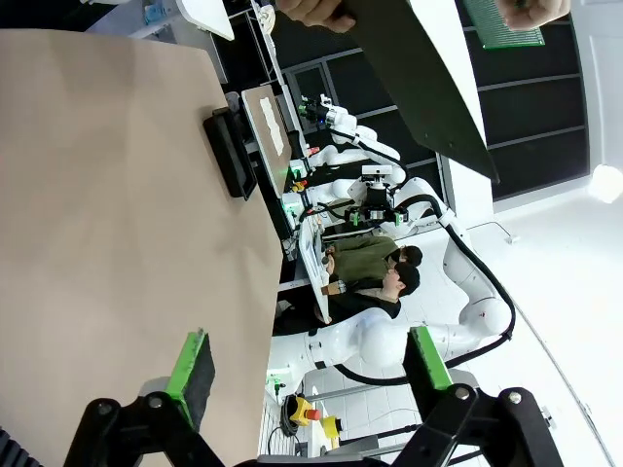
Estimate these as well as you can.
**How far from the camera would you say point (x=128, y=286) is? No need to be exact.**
Close to 0.31 m.

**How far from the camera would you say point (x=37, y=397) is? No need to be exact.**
Close to 0.16 m.

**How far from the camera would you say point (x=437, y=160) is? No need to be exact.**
Close to 4.72 m.

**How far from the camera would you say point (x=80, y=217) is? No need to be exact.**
Close to 0.26 m.

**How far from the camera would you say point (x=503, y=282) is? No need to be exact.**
Close to 3.55 m.

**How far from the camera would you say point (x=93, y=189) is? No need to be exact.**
Close to 0.28 m.

